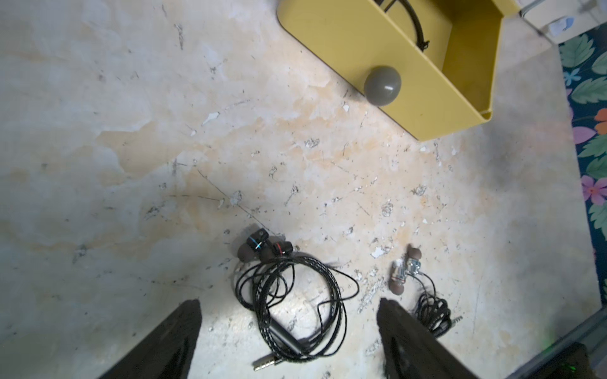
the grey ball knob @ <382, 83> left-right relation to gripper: right
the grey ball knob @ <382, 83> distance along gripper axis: 5 in
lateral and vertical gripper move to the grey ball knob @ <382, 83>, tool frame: 3 in to the right, 3 in up
